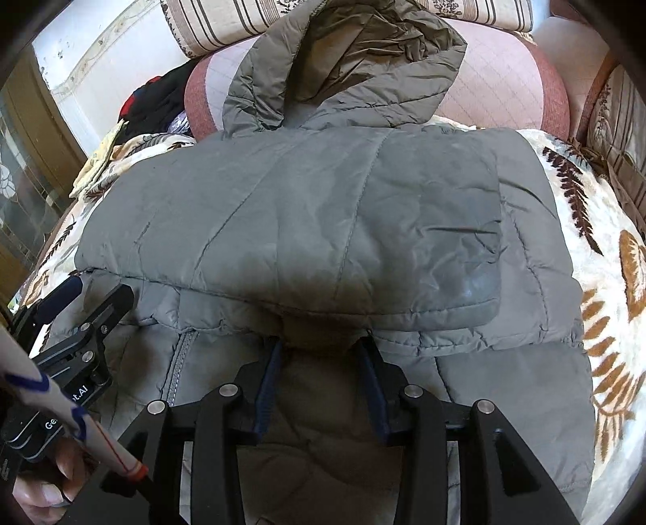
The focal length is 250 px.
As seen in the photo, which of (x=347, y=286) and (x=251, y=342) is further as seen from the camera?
(x=251, y=342)

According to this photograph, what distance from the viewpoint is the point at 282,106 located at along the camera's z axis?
0.851 feet

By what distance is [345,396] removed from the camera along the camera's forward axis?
0.349 ft

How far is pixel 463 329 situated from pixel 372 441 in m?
0.066

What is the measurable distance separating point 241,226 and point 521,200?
6.87 inches

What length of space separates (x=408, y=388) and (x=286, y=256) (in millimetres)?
77

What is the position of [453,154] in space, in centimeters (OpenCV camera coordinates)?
(7.5, -7.0, 11.2)

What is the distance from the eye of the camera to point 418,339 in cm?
11.0

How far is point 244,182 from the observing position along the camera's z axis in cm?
15.0

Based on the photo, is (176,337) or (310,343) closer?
(310,343)

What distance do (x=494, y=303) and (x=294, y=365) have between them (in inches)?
3.95

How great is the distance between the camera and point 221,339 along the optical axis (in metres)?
0.136

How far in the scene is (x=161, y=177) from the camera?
0.184m

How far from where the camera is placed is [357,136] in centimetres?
14.6

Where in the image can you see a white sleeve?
[61, 400]

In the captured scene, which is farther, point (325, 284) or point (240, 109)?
point (240, 109)

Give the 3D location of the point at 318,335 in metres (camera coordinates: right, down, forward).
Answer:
(0.000, 0.027, 0.116)

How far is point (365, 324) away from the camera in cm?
10.5
